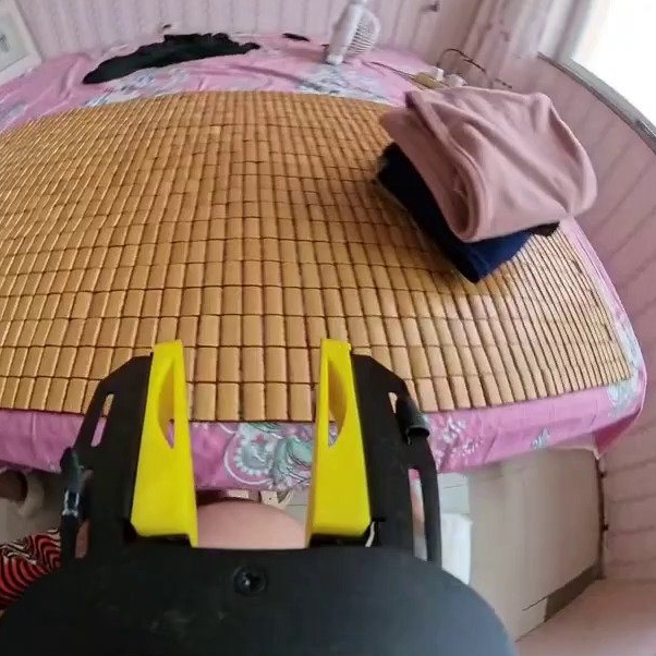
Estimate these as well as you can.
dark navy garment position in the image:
(435, 228)
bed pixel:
(480, 437)
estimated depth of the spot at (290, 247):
39.2 cm
